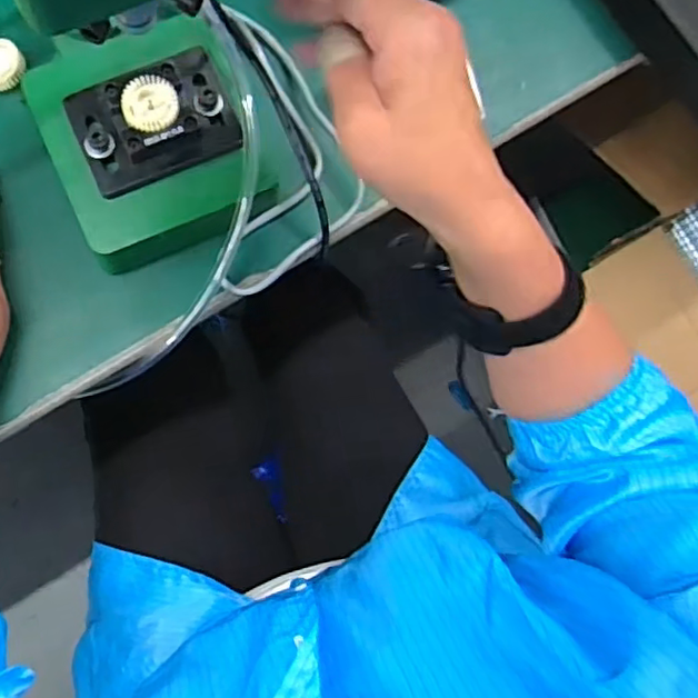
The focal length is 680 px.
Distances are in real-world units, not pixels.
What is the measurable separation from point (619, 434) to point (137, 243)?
29.4 centimetres

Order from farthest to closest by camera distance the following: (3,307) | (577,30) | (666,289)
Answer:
(666,289) → (577,30) → (3,307)

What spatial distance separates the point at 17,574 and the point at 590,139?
3.856ft

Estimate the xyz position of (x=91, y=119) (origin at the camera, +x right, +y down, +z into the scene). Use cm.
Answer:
(-15.7, -13.9, 39.6)

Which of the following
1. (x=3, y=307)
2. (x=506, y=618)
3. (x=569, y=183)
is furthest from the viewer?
(x=569, y=183)

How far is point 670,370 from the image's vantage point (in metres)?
0.710

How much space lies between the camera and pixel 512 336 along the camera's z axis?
38.2 cm

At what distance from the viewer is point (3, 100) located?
434 mm

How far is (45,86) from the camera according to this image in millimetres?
392

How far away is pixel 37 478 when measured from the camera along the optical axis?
3.966 ft

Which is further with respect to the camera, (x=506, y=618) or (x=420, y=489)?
(x=420, y=489)

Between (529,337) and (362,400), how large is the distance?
32.8cm

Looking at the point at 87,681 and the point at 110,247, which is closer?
the point at 110,247

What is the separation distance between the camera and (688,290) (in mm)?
656

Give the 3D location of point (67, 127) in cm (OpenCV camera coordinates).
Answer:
(-17.0, -13.3, 38.9)

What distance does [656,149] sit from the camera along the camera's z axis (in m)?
0.678

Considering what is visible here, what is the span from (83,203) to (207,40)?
5.05 inches

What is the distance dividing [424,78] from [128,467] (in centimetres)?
46.0

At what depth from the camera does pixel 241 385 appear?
73.3cm

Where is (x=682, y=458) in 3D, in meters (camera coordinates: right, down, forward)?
(0.172, 0.059, 0.387)

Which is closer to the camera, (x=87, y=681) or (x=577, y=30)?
(x=577, y=30)

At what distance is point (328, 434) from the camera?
2.276 feet

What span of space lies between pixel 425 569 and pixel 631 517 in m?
0.104
